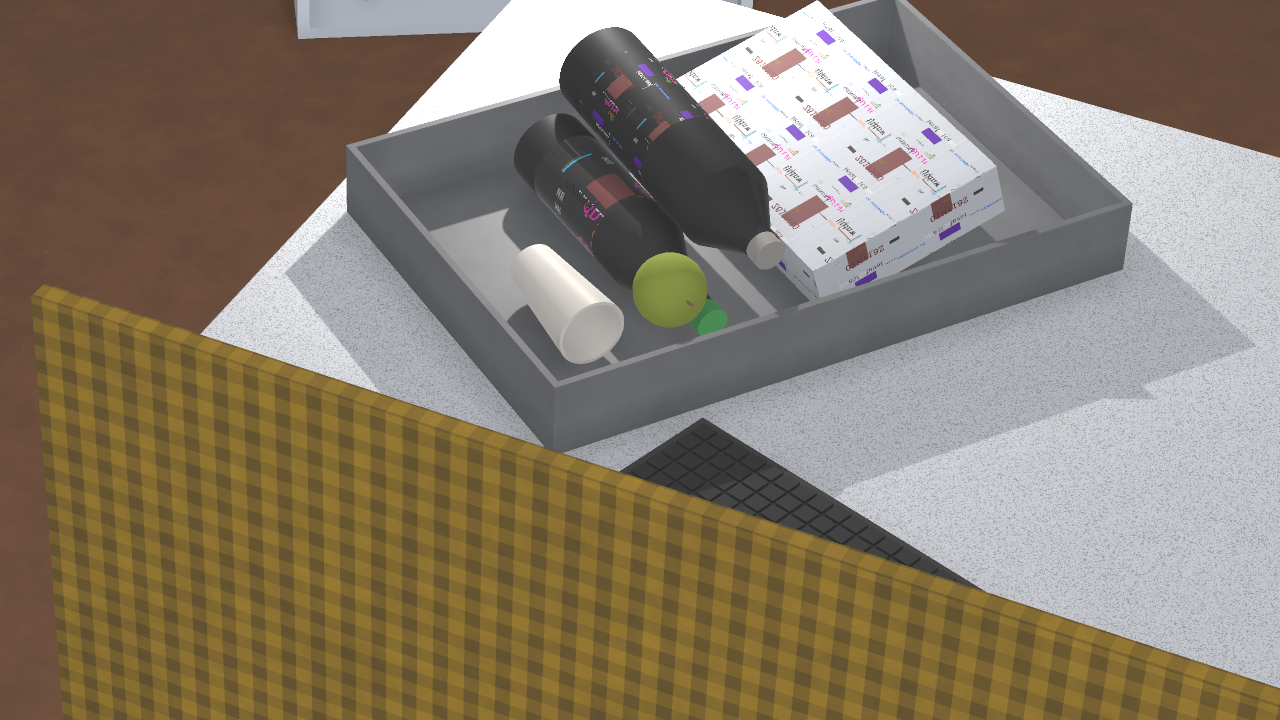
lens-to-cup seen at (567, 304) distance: 3.25 m
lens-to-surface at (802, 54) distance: 3.51 m
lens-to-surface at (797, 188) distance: 3.38 m
